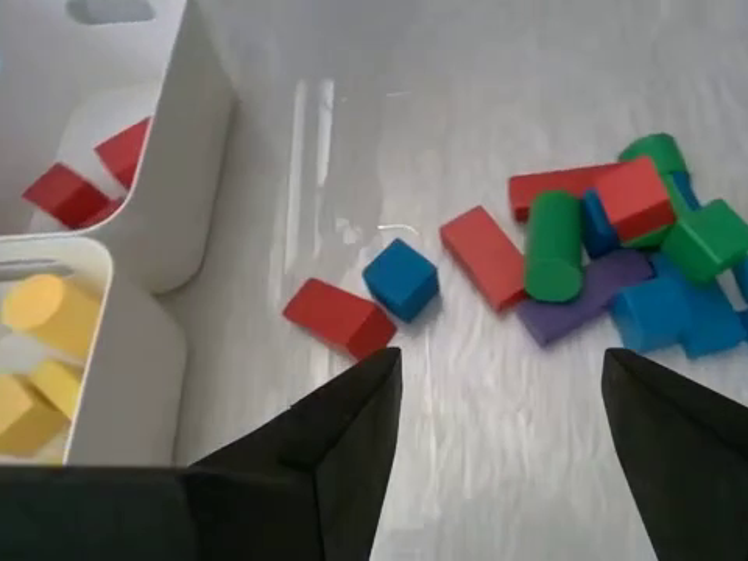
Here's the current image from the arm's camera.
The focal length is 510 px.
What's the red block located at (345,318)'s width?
29 millimetres, roughly.
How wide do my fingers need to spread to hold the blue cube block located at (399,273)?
I'd put it at 37 millimetres.
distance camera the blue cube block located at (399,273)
Depth: 272 millimetres.
